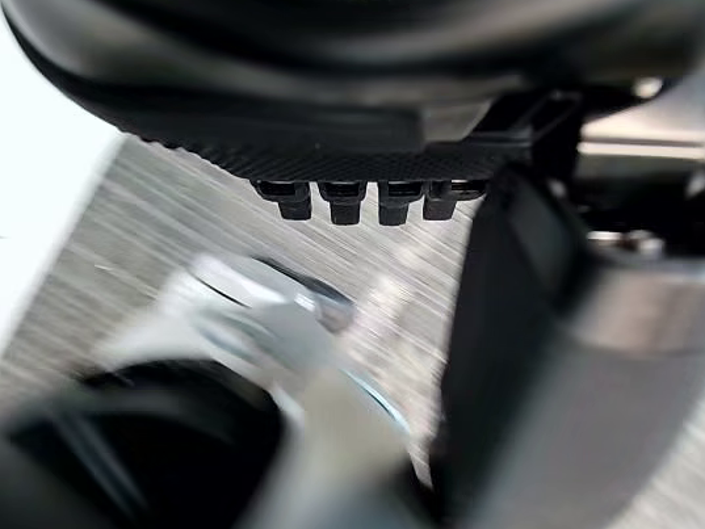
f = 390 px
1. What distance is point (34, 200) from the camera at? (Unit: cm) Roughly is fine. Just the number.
52
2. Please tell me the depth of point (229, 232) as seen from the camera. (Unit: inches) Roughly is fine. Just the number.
25
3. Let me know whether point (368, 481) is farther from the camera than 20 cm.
nope
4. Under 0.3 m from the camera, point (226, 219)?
nope
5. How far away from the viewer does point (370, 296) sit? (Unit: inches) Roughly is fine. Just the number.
25
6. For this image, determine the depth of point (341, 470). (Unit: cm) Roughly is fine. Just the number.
9
